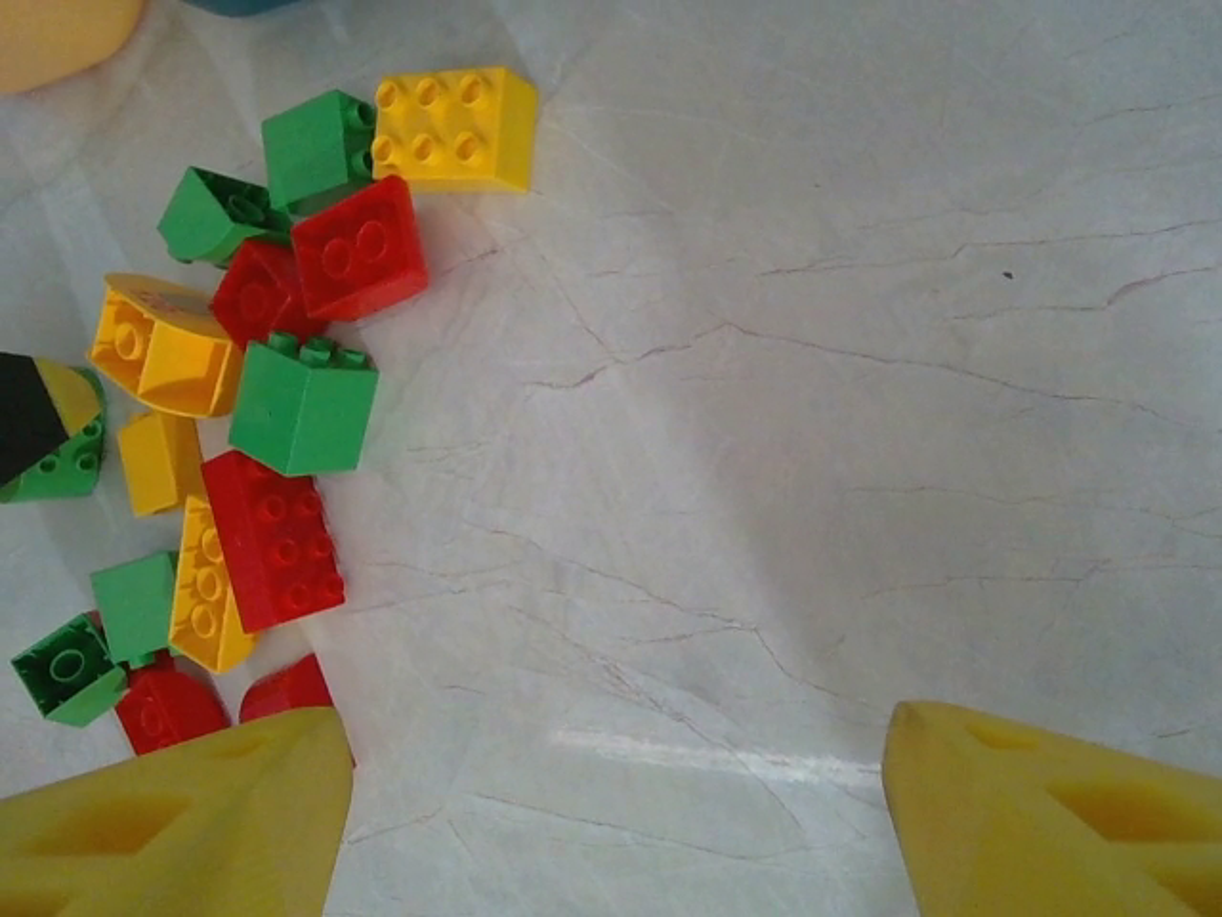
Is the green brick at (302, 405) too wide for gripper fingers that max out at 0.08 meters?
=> No.
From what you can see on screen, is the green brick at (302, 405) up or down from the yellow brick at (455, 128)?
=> Down.
